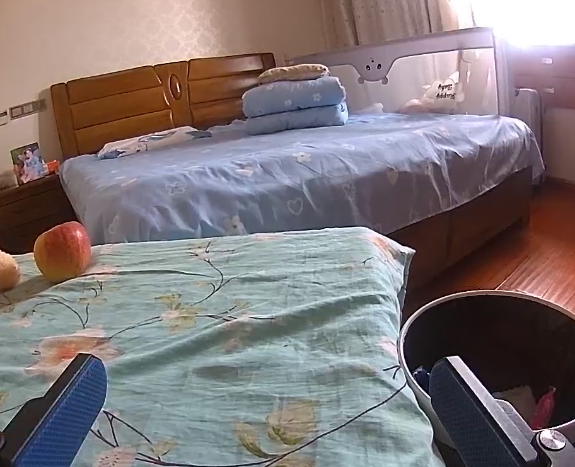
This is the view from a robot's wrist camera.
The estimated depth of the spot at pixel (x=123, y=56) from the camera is 222 cm.
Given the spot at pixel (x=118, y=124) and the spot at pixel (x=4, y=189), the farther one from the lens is the spot at pixel (x=118, y=124).
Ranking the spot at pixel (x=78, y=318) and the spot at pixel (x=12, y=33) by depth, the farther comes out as the spot at pixel (x=12, y=33).
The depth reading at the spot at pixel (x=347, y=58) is 223 cm.
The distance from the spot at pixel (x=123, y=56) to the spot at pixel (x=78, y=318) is 240 cm.
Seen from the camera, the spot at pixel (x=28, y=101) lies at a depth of 191 cm.
